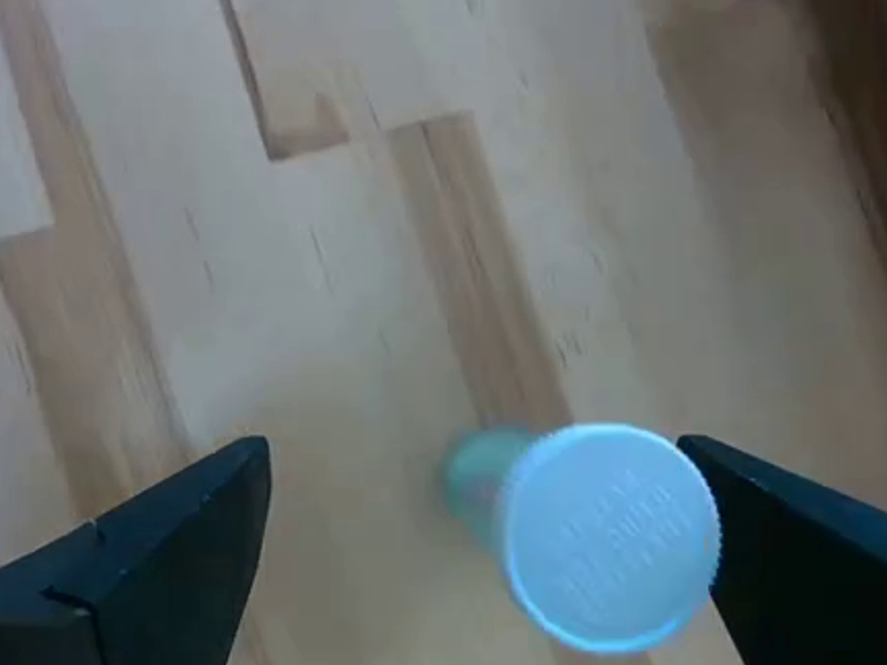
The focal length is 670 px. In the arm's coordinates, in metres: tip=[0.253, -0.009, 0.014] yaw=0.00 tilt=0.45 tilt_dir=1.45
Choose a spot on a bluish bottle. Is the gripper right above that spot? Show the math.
Bluish bottle: pixel (612, 536)
Spot straight below the gripper: (493, 480)
Offset right in the image ≈ 0.010 m
Offset up in the image ≈ -0.004 m
Image right, in the arm's axes = (cos(yaw), sin(yaw)) = (cos(0.00), sin(0.00)) = (1.000, 0.000)
Image up, in the arm's axes = (-sin(yaw), cos(yaw)) = (0.000, 1.000)
Move = offset right * image right + offset up * image up = 0.010 * (1.000, 0.000) + (-0.004) * (0.000, 1.000) = (0.010, -0.004) m
Target = tip + move = (0.253, -0.009) + (0.010, -0.004) = (0.263, -0.013) m
Distance to move = sqrt(0.010^2 + (-0.004)^2) = 0.011 m
Lined up (within 0.02 m)? 0.011 < 0.02, so yes
